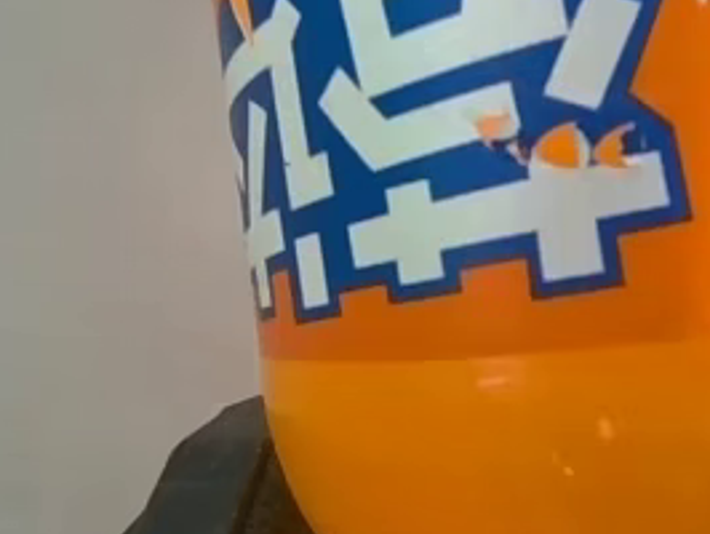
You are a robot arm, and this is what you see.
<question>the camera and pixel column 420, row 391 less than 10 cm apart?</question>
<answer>yep</answer>
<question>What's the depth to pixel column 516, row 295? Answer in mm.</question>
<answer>It's roughly 59 mm from the lens.</answer>
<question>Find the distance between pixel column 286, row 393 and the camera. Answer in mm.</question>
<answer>Maybe 70 mm.</answer>
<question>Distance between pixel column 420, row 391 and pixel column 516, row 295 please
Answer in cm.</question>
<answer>It's about 0.8 cm.</answer>
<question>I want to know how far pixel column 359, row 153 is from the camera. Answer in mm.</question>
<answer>Roughly 65 mm from the viewpoint.</answer>
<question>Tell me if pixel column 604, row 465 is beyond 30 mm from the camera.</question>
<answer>yep</answer>
